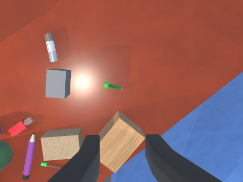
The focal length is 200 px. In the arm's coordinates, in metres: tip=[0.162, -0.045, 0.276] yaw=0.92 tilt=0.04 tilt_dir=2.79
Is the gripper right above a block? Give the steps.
Block: pixel (119, 141)
Where the gripper would land: (113, 91)
Offset right in the picture ≈ 0.008 m
Offset up in the picture ≈ -0.076 m
Picture right, in the arm's axes = (cos(yaw), sin(yaw)) = (cos(0.92), sin(0.92)) = (0.606, 0.796)
Picture up, in the arm's axes = (-sin(yaw), cos(yaw)) = (-0.796, 0.606)
Move = offset right × picture right + offset up × picture up = 0.008 × (0.606, 0.796) + (-0.076) × (-0.796, 0.606) = (0.065, -0.040) m
Target = tip + move = (0.162, -0.045) + (0.065, -0.040) = (0.227, -0.085) m
Length of the move = √(0.065² + (-0.040)²) = 0.076 m
Lined up (within 0.02 m)? 0.076 ≥ 0.02, so no
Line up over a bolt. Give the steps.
Bolt: pixel (113, 86)
Where the gripper would land: (113, 91)
Offset right in the picture ≈ -0.001 m
Offset up in the picture ≈ 0.011 m
Picture right, in the arm's axes = (cos(yaw), sin(yaw)) = (cos(0.92), sin(0.92)) = (0.606, 0.796)
Picture up, in the arm's axes = (-sin(yaw), cos(yaw)) = (-0.796, 0.606)
Move = offset right × picture right + offset up × picture up = -0.001 × (0.606, 0.796) + 0.011 × (-0.796, 0.606) = (-0.009, 0.006) m
Target = tip + move = (0.162, -0.045) + (-0.009, 0.006) = (0.153, -0.039) m
Length of the move = √((-0.009)² + 0.006²) = 0.011 m
Lined up to begin with (within 0.02 m)? 0.011 < 0.02, so yes
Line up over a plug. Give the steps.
Plug: pixel (20, 126)
Where the gripper would land: (113, 91)
Offset right in the picture ≈ -0.178 m
Offset up in the picture ≈ -0.062 m
Picture right, in the arm's axes = (cos(yaw), sin(yaw)) = (cos(0.92), sin(0.92)) = (0.606, 0.796)
Picture up, in the arm's axes = (-sin(yaw), cos(yaw)) = (-0.796, 0.606)
Move = offset right × picture right + offset up × picture up = -0.178 × (0.606, 0.796) + (-0.062) × (-0.796, 0.606) = (-0.059, -0.179) m
Target = tip + move = (0.162, -0.045) + (-0.059, -0.179) = (0.103, -0.224) m
Length of the move = √((-0.059)² + (-0.179)²) = 0.188 m
Lined up to begin with (within 0.02 m)? 0.188 ≥ 0.02, so no
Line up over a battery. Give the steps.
Battery: pixel (51, 47)
Where the gripper would land: (113, 91)
Offset right in the picture ≈ -0.111 m
Offset up in the picture ≈ 0.084 m
Picture right, in the arm's axes = (cos(yaw), sin(yaw)) = (cos(0.92), sin(0.92)) = (0.606, 0.796)
Picture up, in the arm's axes = (-sin(yaw), cos(yaw)) = (-0.796, 0.606)
Move = offset right × picture right + offset up × picture up = -0.111 × (0.606, 0.796) + 0.084 × (-0.796, 0.606) = (-0.134, -0.037) m
Target = tip + move = (0.162, -0.045) + (-0.134, -0.037) = (0.028, -0.082) m
Length of the move = √((-0.134)² + (-0.037)²) = 0.139 m
Lined up to begin with (within 0.02 m)? 0.139 ≥ 0.02, so no
